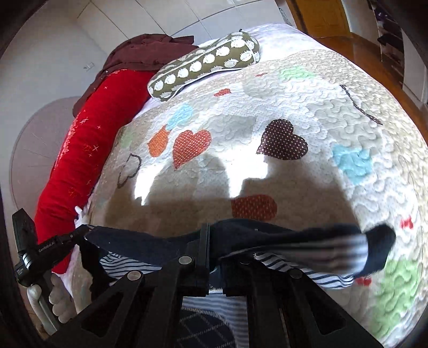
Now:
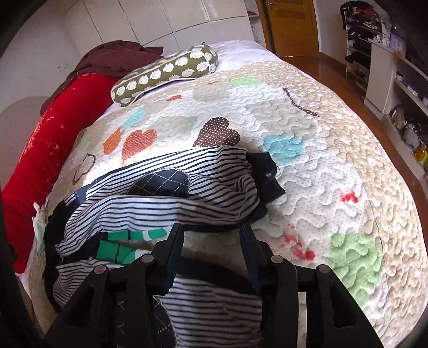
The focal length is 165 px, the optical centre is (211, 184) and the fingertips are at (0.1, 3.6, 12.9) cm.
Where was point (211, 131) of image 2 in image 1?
[276, 137]
